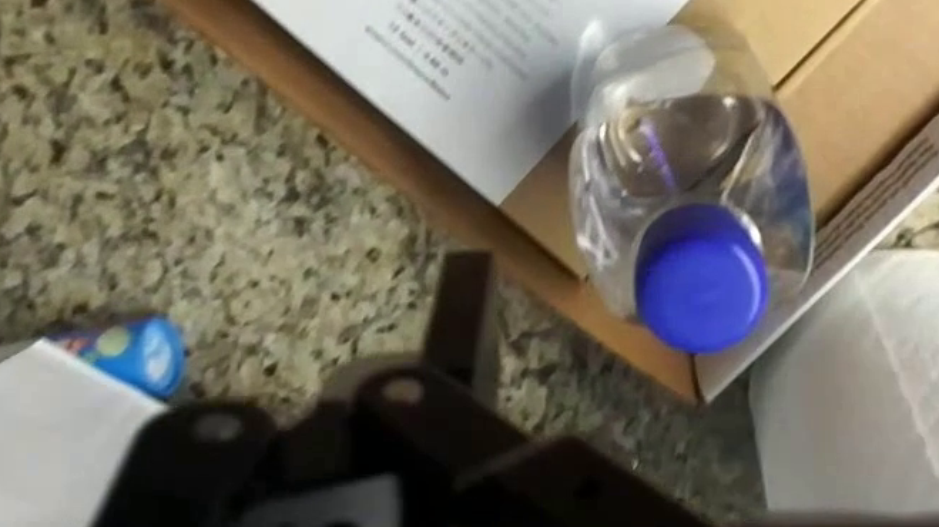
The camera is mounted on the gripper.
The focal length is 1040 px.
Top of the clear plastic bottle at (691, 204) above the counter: 8.3 inches.
